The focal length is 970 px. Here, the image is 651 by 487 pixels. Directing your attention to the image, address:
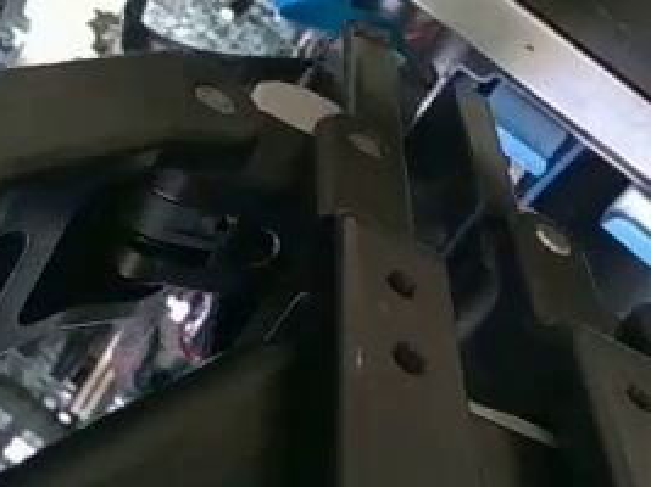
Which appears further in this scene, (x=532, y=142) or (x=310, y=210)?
(x=532, y=142)

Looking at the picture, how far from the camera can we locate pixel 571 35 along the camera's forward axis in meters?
0.150

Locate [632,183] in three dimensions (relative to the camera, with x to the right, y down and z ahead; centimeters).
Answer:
(5.7, -1.1, 17.6)

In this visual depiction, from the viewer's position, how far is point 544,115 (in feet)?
0.579

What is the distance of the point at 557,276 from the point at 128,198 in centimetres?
5.2

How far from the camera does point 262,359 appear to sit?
8.8 centimetres

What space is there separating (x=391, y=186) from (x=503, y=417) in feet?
0.108

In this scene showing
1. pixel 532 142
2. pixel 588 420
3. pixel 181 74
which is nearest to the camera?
pixel 588 420

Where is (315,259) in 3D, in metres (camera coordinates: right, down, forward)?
(-0.001, 0.001, 0.100)

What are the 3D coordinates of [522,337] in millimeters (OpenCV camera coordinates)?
(22, 10, 110)

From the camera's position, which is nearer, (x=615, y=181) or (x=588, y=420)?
(x=588, y=420)

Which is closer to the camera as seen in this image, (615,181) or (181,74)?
(181,74)

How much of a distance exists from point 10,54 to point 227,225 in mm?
315

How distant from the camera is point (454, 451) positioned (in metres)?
0.078

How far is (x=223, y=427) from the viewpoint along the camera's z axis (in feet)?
0.261

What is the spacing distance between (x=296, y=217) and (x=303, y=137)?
0.052 ft

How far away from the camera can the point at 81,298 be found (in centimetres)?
10.5

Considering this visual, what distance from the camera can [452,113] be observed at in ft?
0.493

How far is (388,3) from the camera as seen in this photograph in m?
0.171

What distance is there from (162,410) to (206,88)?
48 mm

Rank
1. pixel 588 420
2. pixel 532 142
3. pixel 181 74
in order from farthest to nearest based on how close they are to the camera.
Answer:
1. pixel 532 142
2. pixel 181 74
3. pixel 588 420

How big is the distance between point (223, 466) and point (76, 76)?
4.8cm

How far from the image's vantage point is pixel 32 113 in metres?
0.095
